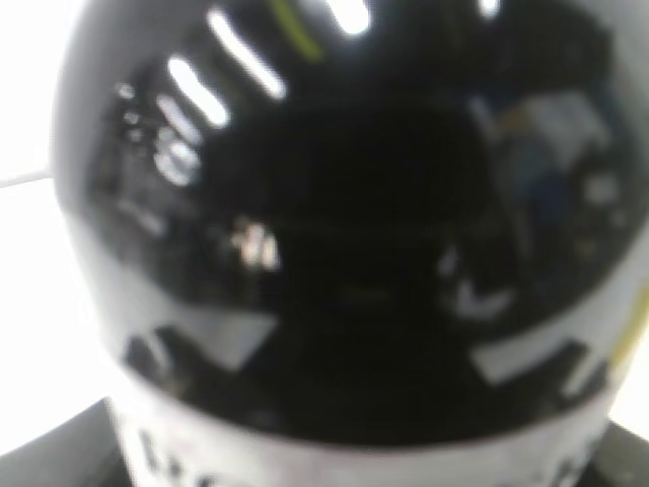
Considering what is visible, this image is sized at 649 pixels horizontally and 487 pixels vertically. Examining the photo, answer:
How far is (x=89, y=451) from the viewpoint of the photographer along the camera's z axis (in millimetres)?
69

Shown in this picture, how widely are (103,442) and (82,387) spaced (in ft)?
0.40

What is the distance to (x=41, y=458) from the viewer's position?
2.66 inches

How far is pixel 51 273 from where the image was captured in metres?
0.22

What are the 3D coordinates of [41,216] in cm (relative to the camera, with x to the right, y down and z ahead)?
(-14.5, -0.6, 25.4)

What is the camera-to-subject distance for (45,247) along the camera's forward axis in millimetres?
236

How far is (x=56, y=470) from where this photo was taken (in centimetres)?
6.4

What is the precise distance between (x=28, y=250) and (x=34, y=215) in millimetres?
27

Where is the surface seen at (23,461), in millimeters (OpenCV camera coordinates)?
(-40, 31, 67)

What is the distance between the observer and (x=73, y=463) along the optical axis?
6.6 cm

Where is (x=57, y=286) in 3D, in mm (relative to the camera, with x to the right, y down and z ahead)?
(-117, 25, 216)

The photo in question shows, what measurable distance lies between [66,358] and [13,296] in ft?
0.16

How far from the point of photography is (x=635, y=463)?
0.07 metres

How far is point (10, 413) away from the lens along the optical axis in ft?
0.56

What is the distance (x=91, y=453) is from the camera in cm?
6.9
